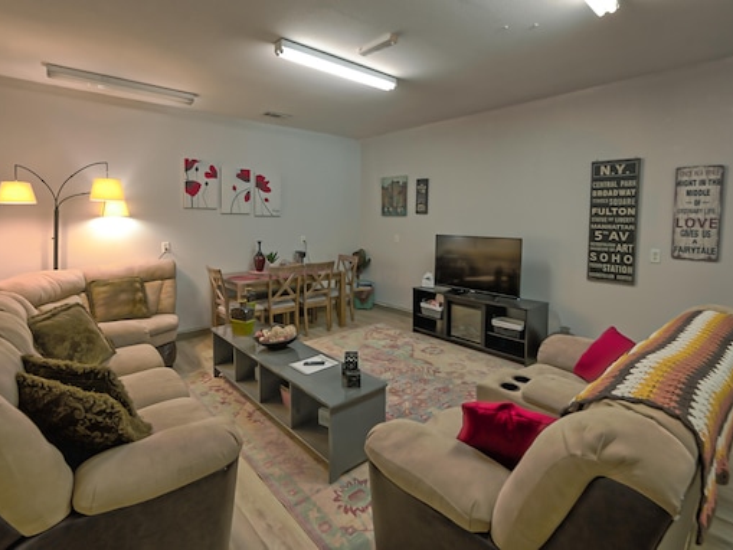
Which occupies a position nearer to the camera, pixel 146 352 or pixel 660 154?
pixel 146 352

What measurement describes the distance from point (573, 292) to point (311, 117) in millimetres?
3469

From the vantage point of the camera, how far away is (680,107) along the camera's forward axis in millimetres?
3470

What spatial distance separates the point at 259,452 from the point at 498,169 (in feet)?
12.7

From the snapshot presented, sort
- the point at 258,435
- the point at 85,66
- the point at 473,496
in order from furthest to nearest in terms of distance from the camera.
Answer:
the point at 85,66 → the point at 258,435 → the point at 473,496

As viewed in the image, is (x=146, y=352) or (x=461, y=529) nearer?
(x=461, y=529)

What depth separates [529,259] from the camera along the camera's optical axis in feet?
14.9

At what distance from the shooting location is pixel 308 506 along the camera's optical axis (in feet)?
6.64

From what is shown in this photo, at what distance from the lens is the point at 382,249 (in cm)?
622

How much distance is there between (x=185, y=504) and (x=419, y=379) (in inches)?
97.7

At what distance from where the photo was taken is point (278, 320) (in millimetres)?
5049

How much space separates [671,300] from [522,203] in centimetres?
162

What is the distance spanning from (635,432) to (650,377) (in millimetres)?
363

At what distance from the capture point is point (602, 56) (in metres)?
3.15

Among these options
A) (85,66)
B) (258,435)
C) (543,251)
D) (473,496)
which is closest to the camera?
(473,496)

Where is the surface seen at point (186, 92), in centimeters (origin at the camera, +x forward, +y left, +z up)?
(382, 174, 175)

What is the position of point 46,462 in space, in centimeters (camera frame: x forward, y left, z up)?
(114, 94, -55)

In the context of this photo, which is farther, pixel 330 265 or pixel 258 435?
pixel 330 265

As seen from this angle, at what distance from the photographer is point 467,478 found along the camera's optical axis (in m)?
1.30

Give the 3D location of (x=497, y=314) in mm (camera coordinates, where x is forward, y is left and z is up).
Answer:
(4356, -1349, -412)

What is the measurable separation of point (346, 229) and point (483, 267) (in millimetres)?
2498

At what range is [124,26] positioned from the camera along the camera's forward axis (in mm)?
2476

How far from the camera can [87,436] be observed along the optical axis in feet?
4.38
